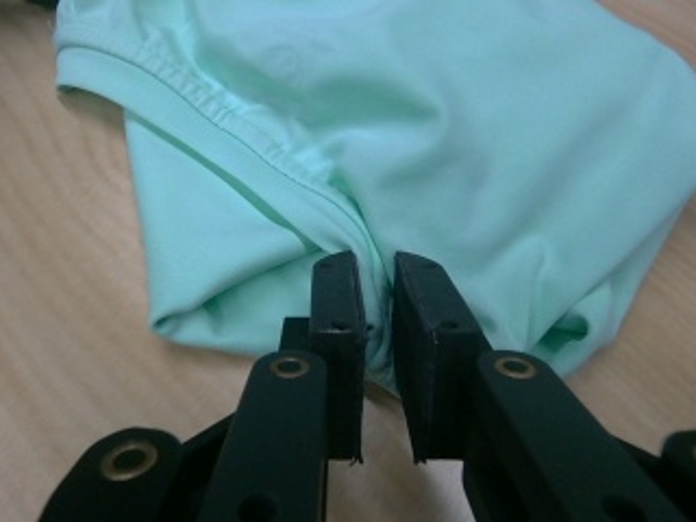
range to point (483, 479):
67 mm.
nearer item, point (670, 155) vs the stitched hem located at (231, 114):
Point (670, 155).
